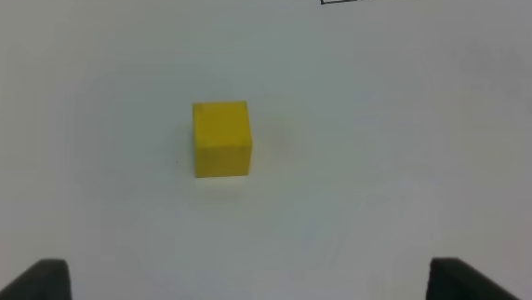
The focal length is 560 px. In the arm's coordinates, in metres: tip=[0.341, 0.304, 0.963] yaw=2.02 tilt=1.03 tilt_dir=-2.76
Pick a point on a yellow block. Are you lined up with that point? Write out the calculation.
Yellow block: pixel (222, 140)
Where the gripper would land if lowered straight down: below the picture
Gap right in the picture ≈ 0.006 m
Gap up in the picture ≈ 0.175 m
Picture right, in the arm's axes = (cos(yaw), sin(yaw)) = (cos(2.02), sin(2.02)) = (-0.434, 0.901)
Picture up, in the arm's axes = (-sin(yaw), cos(yaw)) = (-0.901, -0.434)
Move = gap right * picture right + gap up * picture up = 0.006 * (-0.434, 0.901) + 0.175 * (-0.901, -0.434) = (-0.160, -0.071) m
New position = tip + move = (0.341, 0.304) + (-0.160, -0.071) = (0.181, 0.233) m
Distance to move = sqrt((-0.160)^2 + (-0.071)^2) = 0.175 m
Lined up (within 0.02 m)? 0.175 >= 0.02, so no
